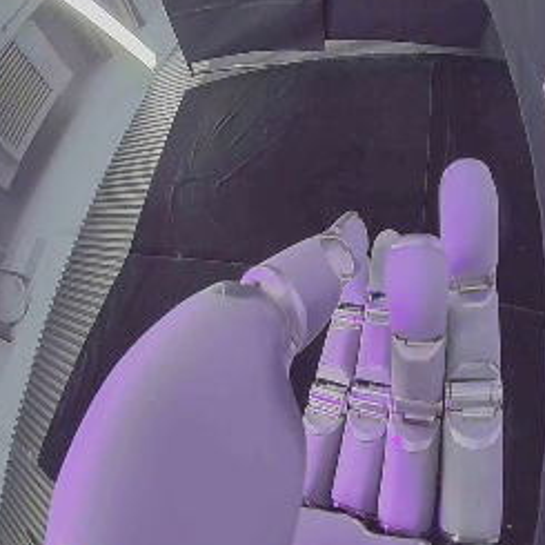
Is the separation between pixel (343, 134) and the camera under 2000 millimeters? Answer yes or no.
yes
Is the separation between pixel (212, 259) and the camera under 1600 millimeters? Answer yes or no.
yes
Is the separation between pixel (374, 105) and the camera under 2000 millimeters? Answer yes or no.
yes
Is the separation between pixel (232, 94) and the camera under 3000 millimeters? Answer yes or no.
yes
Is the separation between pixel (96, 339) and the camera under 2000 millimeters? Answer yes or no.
yes
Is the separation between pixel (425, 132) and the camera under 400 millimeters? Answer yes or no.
no
